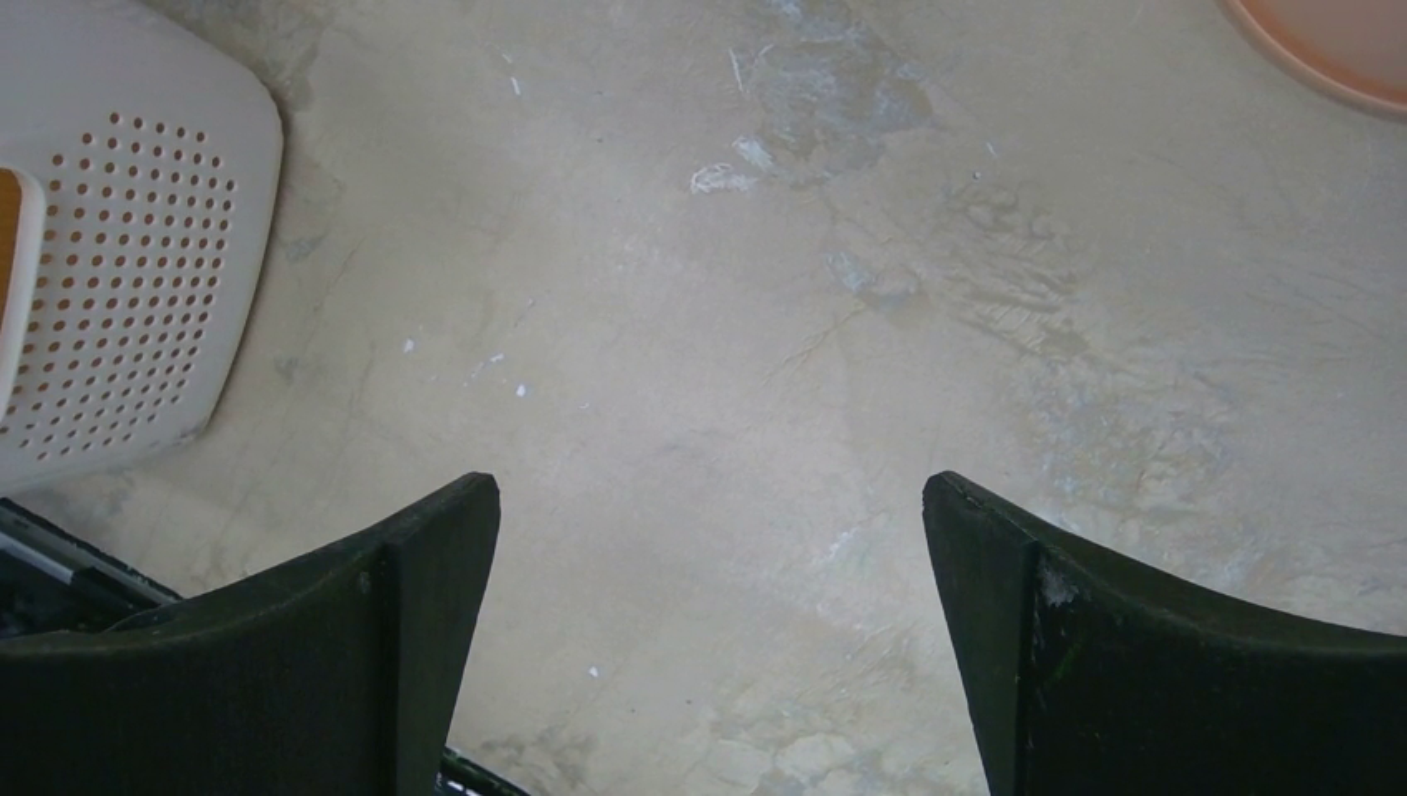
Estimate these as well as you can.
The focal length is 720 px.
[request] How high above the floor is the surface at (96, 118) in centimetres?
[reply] 11.0
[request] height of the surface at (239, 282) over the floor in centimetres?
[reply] 2.3
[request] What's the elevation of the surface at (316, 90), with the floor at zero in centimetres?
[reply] 0.0
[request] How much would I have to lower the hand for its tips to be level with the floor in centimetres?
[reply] 21.3
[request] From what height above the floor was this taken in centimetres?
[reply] 35.5
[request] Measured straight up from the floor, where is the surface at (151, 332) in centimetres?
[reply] 6.8
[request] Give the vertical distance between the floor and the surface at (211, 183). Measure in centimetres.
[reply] 5.0
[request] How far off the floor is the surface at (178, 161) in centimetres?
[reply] 7.2
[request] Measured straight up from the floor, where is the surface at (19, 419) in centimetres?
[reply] 11.7
